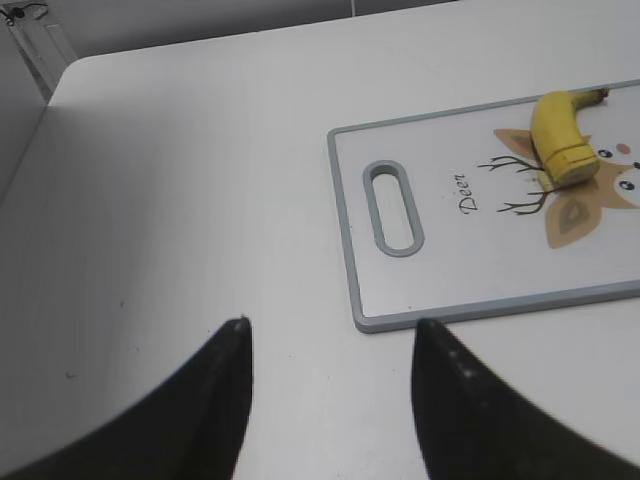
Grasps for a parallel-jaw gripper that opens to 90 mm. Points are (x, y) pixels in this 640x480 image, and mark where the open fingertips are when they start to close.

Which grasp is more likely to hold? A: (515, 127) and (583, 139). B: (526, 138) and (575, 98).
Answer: A

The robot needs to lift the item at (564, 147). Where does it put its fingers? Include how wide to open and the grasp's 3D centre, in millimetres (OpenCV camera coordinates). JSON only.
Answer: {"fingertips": [[505, 133], [593, 141]], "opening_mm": 74, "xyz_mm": [204, -80, 449]}

